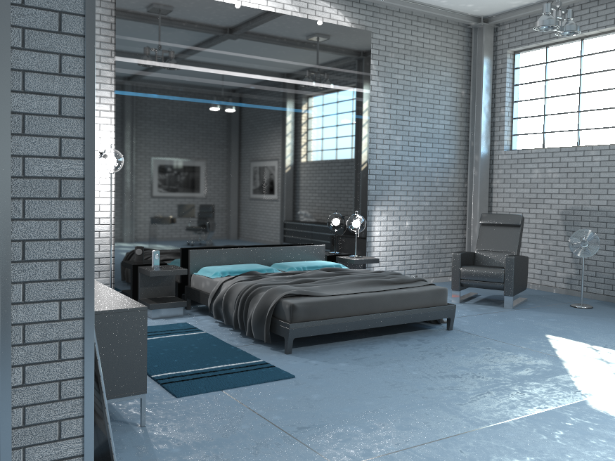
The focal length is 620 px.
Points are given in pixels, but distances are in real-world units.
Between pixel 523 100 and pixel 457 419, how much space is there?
6.72 metres

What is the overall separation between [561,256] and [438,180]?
2.04 metres

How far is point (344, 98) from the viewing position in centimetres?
812

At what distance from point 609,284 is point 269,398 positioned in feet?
18.7

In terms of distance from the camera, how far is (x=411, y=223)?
358 inches

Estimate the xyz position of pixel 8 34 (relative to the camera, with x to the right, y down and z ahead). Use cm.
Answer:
(-99, -65, 206)

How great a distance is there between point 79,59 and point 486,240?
6.72 m

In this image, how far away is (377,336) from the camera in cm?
582

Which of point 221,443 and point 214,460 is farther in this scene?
point 221,443

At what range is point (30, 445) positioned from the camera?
2.19 metres

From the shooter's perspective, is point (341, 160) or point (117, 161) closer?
point (117, 161)

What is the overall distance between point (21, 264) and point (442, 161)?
7913 millimetres

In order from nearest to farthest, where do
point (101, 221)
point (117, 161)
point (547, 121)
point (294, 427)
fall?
point (294, 427)
point (117, 161)
point (101, 221)
point (547, 121)

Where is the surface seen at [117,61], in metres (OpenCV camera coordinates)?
(-2.00, -1.78, 6.52)

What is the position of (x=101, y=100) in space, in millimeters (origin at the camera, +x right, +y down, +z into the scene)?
(-2190, -1387, 6603)

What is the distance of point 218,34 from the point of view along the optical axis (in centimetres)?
711

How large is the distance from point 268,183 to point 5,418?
18.4 ft

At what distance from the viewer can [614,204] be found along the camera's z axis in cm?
791

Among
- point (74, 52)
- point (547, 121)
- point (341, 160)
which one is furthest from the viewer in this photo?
point (547, 121)

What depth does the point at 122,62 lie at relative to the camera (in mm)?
6549

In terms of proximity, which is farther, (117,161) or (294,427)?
(117,161)

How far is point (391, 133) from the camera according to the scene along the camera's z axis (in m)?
8.79

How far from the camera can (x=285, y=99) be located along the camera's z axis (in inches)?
301
